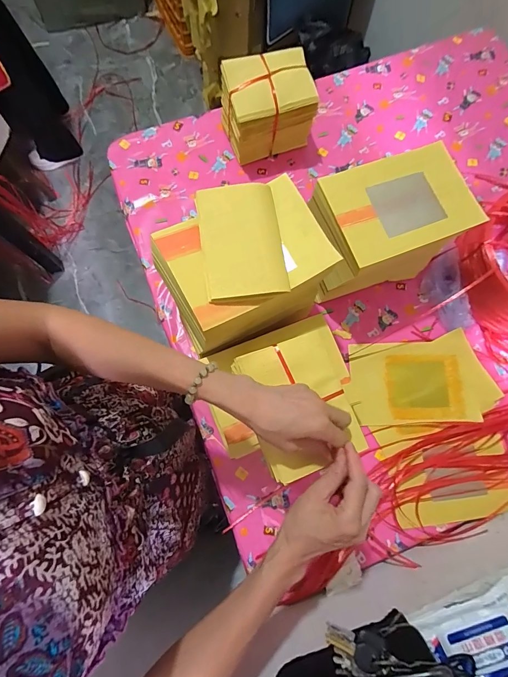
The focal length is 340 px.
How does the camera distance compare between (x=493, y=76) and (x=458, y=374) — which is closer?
(x=458, y=374)

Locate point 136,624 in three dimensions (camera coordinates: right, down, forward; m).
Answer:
(-0.339, 0.822, 0.953)

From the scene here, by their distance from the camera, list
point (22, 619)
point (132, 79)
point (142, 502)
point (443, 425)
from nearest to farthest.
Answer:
point (22, 619), point (142, 502), point (443, 425), point (132, 79)

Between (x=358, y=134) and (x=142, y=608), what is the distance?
1391mm

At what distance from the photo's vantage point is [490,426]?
24.64 inches

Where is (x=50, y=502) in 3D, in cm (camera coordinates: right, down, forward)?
(-13.9, 11.2, 22.9)

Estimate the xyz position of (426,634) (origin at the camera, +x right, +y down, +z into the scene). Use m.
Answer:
(0.225, 0.389, 0.436)

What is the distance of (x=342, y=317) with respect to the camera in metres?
0.689

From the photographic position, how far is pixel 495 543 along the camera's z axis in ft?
1.756

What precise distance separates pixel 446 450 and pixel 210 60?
1625 millimetres

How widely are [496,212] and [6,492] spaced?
0.782 metres

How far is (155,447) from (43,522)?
8.02 inches

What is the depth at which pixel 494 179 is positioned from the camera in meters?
0.764

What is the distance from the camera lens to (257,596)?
33.6cm

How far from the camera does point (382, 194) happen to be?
544 millimetres

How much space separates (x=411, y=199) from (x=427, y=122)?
15.46 inches

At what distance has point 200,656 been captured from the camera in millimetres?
319

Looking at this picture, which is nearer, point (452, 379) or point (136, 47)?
point (452, 379)

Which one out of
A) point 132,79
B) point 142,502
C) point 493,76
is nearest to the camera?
point 142,502

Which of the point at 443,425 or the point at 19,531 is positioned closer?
the point at 19,531

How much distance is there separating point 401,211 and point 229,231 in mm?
272

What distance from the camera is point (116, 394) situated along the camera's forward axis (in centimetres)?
45.7

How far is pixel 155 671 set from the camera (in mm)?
327
